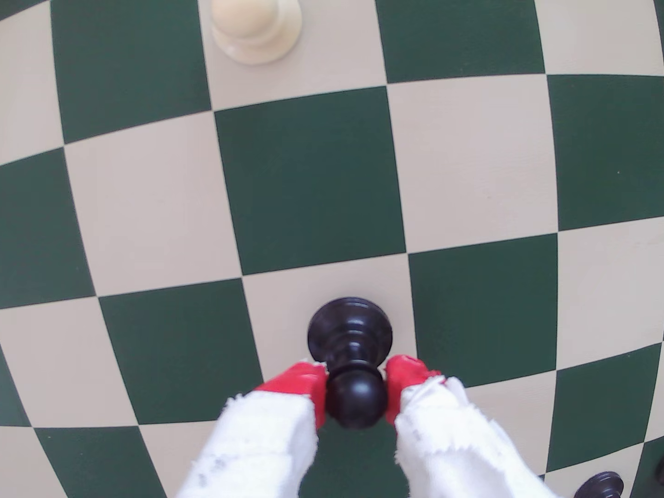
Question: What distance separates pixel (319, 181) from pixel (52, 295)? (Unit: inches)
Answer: 2.9 in.

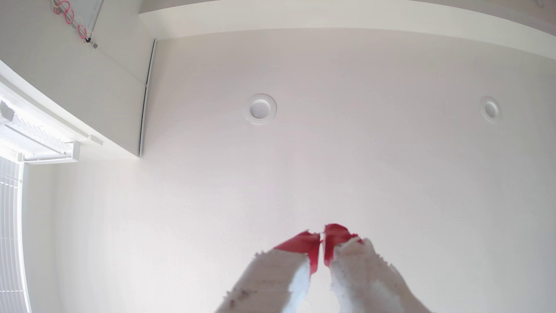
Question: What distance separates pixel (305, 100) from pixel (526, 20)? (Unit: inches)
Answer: 25.5 in.

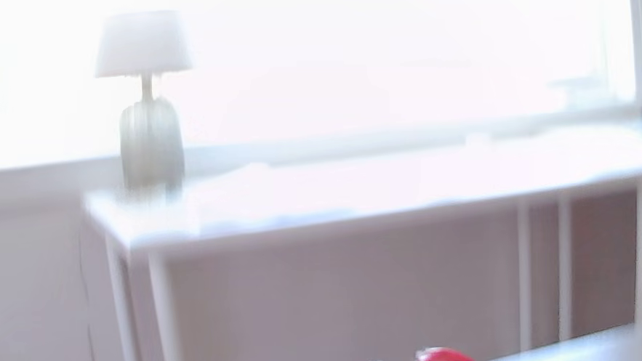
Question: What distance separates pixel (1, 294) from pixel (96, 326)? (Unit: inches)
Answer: 9.7 in.

